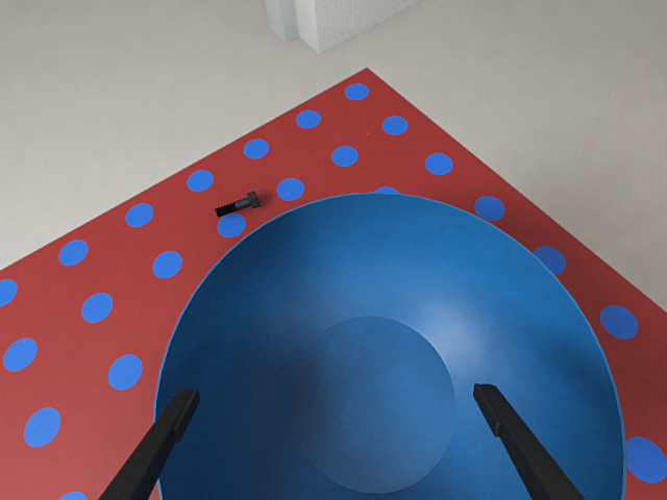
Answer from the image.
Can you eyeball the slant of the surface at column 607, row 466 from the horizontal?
88 deg

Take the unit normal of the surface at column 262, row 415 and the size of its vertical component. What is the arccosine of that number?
37 deg

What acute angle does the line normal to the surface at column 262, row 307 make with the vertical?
55 deg

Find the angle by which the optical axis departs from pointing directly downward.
27 deg

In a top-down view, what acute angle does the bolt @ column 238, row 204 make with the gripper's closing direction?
21 deg

